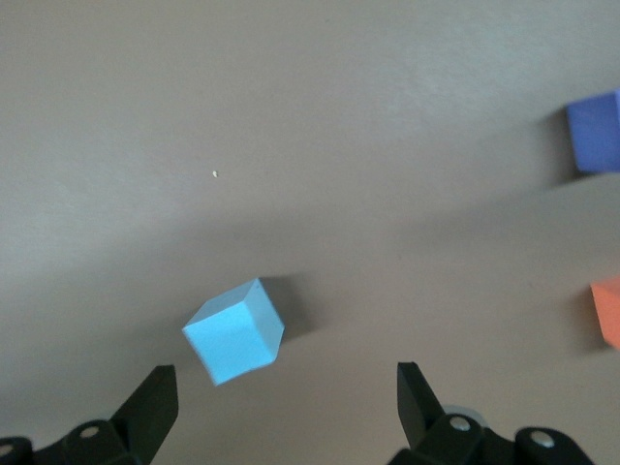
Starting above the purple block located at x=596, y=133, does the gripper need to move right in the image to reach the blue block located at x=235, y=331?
No
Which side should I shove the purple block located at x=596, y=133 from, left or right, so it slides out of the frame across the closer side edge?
Left
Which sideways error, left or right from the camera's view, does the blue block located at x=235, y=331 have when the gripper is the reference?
Left
